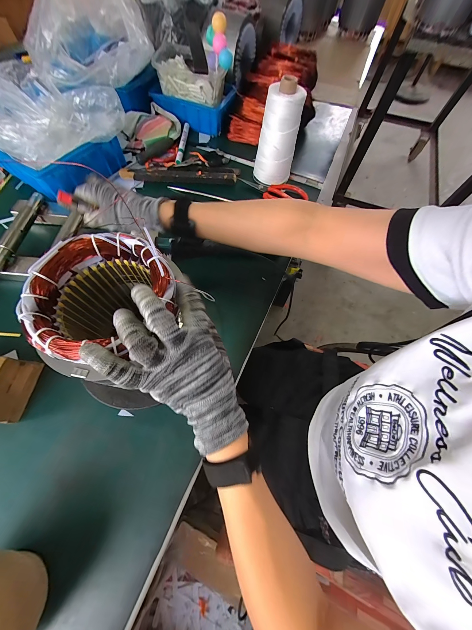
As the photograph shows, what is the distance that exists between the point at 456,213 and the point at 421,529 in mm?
250

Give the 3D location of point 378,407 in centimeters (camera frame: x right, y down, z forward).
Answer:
(14.7, 9.5, 22.6)

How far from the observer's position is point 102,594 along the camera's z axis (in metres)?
0.25

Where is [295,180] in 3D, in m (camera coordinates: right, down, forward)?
(0.145, -0.331, 0.540)

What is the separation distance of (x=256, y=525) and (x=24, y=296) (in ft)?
0.98

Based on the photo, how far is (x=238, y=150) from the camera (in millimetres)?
581

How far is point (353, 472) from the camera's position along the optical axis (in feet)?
0.71

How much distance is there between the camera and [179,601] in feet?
1.98

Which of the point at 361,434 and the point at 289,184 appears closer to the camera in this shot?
the point at 361,434

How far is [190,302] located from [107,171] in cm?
49.2

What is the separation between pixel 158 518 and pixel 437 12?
1494 mm

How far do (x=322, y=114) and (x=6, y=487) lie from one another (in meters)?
1.05

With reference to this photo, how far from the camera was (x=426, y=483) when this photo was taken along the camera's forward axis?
0.16 m

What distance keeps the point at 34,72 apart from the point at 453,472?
2.661 feet

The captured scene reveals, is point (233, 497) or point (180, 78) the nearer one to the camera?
point (233, 497)

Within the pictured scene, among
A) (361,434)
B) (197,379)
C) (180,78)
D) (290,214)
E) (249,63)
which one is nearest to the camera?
(197,379)

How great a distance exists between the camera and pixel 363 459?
212 millimetres

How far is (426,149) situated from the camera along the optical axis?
168.3 cm

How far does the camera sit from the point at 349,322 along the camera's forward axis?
117.0 centimetres

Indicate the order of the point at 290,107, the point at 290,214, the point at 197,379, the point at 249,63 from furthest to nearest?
the point at 249,63, the point at 290,107, the point at 290,214, the point at 197,379

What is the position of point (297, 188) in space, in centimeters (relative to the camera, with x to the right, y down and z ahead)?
(14.3, -29.3, 51.2)

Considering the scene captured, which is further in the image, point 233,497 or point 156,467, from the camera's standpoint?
point 156,467

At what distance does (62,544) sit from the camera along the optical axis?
0.26 meters
